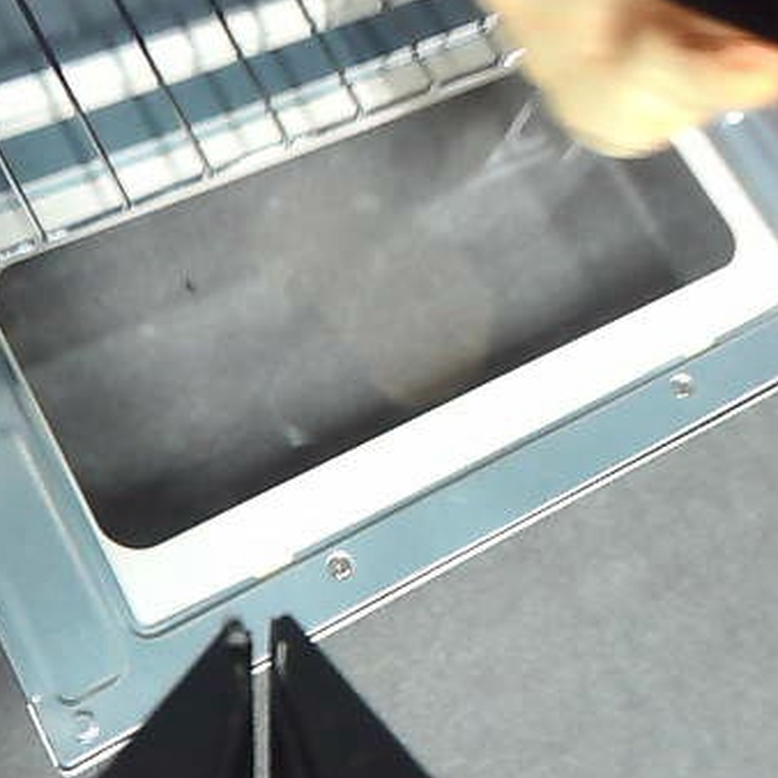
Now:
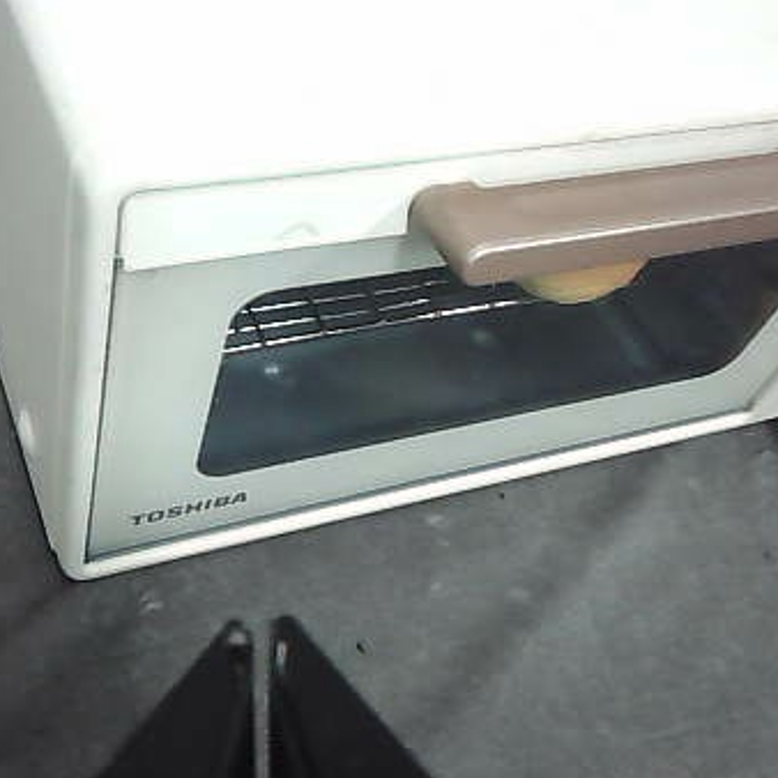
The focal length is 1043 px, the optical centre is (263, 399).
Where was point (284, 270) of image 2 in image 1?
out of view
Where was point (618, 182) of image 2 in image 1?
out of view
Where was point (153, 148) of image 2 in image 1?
out of view
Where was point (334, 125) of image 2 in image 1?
out of view
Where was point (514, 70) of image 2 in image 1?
out of view
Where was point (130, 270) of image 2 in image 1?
out of view
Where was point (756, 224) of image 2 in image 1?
out of view
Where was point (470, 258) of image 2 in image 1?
out of view
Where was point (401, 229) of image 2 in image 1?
out of view
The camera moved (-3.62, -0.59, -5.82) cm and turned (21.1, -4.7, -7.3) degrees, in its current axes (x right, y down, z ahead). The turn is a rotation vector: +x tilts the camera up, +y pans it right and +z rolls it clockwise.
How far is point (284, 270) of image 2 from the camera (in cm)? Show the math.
In image 1: out of view, so can't triangulate
Depth: about 26.3 cm
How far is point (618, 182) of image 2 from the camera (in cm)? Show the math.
In image 1: out of view, so can't triangulate
Depth: about 26.5 cm
